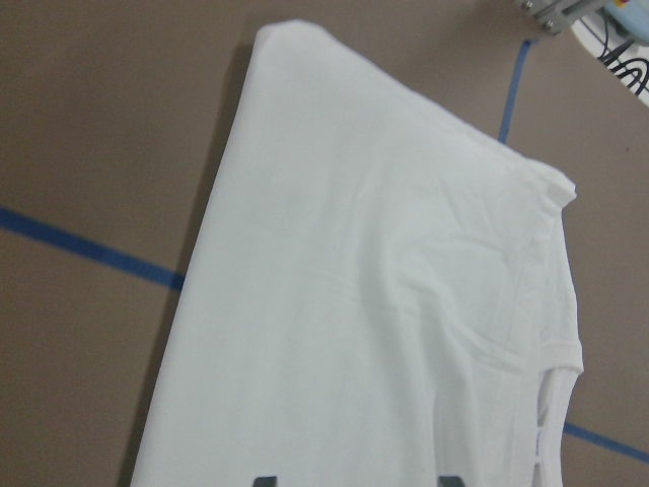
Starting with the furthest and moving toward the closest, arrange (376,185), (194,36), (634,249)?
(634,249) → (376,185) → (194,36)

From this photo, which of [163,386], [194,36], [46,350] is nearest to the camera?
[46,350]

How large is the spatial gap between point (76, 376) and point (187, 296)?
0.214 ft

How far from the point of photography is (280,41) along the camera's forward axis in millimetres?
295

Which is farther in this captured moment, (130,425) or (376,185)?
(376,185)

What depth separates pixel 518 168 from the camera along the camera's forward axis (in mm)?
403

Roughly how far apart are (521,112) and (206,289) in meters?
0.317

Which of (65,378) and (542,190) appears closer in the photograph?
(65,378)

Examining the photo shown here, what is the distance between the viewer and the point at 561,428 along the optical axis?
1.323 ft

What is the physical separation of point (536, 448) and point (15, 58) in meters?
0.448

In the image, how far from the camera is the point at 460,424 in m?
0.346

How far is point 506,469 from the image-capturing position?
36.5cm

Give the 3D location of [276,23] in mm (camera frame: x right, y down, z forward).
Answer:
(-31, -141, 298)

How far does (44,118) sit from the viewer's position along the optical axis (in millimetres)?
234

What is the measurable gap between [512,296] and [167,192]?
28.1cm

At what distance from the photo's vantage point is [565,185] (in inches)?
17.05

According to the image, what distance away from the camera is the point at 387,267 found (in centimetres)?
32.6

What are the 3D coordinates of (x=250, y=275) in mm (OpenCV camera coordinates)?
(-44, 17, 278)

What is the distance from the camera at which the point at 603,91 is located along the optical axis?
48.2 centimetres

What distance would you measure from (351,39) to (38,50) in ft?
0.629

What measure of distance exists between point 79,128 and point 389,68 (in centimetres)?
21.2

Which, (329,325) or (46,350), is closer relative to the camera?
(46,350)

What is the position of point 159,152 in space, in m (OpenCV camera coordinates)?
(-0.090, -0.051, 0.258)
